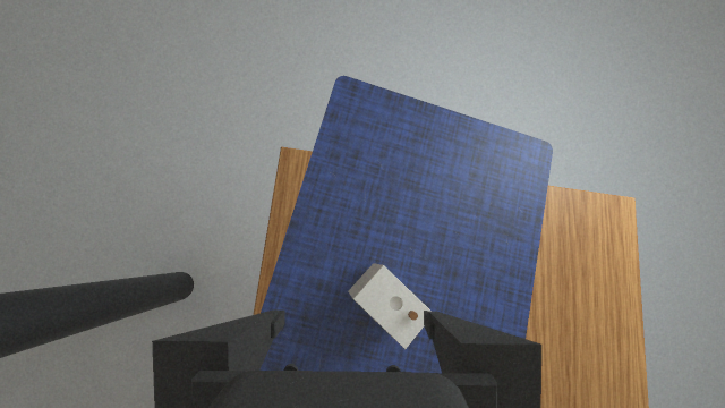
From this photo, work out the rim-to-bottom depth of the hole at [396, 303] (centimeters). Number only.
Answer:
0.4
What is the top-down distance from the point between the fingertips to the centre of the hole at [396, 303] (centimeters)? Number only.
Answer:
6.0
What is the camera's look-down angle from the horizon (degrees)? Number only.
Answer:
78
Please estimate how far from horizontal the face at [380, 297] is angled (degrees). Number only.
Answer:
0
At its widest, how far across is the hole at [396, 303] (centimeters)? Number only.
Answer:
1.4
